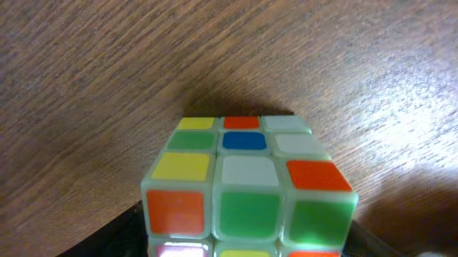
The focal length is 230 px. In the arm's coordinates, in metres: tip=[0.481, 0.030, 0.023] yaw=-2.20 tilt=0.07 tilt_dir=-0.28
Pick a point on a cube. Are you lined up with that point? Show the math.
Cube: pixel (248, 195)
Going straight down, the gripper lands at: (228, 174)
Offset right in the image ~ 0.007 m
Offset up in the image ~ 0.026 m, after correcting for the viewing angle (in raw pixels, the point is below the landing spot)
Image right, in the arm's axes = (cos(yaw), sin(yaw)) = (cos(-2.20), sin(-2.20)) = (-0.589, -0.808)
Image up, in the arm's axes = (-sin(yaw), cos(yaw)) = (0.808, -0.589)
Move = offset right * image right + offset up * image up = 0.007 * (-0.589, -0.808) + 0.026 * (0.808, -0.589) = (0.017, -0.021) m
New position = tip + move = (0.481, 0.030) + (0.017, -0.021) = (0.498, 0.009) m
Distance to move = sqrt(0.017**2 + (-0.021)**2) = 0.027 m
Lined up (within 0.02 m)? 0.027 >= 0.02, so no
